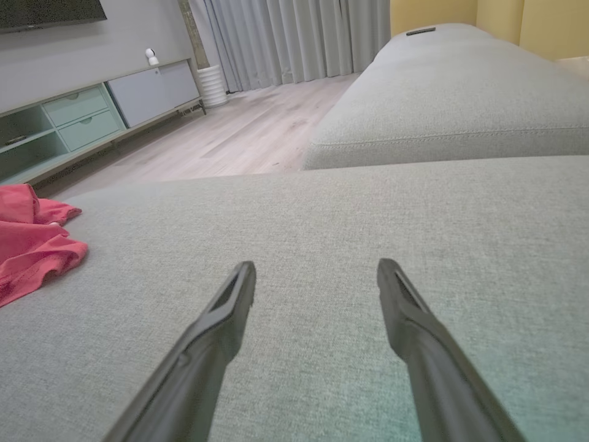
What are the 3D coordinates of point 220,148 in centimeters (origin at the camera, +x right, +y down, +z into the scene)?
(-45.8, -44.5, 194.9)

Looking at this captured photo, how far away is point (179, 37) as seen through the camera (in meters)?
3.27

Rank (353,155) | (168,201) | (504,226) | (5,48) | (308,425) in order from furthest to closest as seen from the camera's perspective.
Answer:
1. (5,48)
2. (353,155)
3. (168,201)
4. (504,226)
5. (308,425)

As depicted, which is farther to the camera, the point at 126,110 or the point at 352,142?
the point at 126,110

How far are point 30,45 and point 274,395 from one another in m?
2.83

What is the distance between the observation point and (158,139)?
2.58m

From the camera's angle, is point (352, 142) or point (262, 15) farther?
point (262, 15)

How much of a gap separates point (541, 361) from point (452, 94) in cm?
55.1

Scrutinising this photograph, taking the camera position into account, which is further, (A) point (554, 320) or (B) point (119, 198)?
(B) point (119, 198)

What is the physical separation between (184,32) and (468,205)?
153.06 inches

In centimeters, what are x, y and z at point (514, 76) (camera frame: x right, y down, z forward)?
(43.4, -28.7, 58.2)

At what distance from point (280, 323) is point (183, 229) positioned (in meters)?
0.16

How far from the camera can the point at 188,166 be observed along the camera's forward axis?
1774mm

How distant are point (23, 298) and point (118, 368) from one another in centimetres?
15.3

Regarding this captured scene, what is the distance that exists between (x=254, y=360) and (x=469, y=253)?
134 mm

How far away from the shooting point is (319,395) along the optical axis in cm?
12.3

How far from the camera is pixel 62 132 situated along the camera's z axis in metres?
1.90

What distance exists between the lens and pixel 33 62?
2055 millimetres

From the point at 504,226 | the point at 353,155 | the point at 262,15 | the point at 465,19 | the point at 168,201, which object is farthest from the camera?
the point at 262,15

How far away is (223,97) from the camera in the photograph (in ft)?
11.06

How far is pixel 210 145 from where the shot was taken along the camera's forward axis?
2049 mm

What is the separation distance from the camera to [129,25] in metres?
2.73

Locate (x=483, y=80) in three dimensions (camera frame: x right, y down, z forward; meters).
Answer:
(0.369, -0.276, 0.584)
